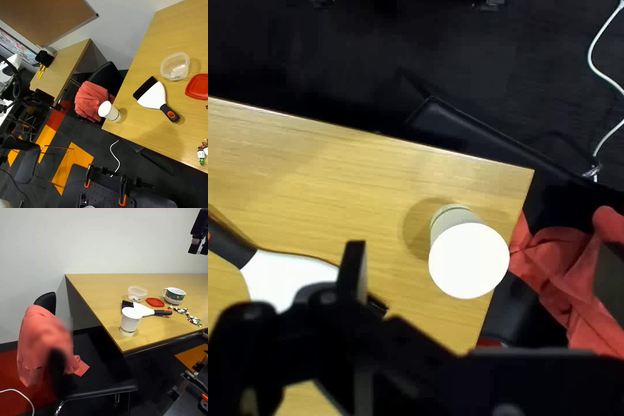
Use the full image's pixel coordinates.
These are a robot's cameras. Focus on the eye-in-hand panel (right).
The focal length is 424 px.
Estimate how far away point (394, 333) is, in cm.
9.3
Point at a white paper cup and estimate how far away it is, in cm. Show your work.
Pixel: (468, 259)
Opposite edges: (429, 249), (509, 254)
Size in pixels = sqrt((509 - 429)^2 + (254 - 249)^2) = 80 px
Physical size: about 8.9 cm
Depth = focal length * physical size / size in pixels = 424 * 8.9 / 80 = 47.2 cm
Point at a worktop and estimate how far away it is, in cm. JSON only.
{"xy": [327, 185], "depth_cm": 53.3}
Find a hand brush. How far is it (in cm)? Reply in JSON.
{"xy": [278, 275], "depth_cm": 54.8}
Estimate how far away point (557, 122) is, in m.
1.31
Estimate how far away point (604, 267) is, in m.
0.15
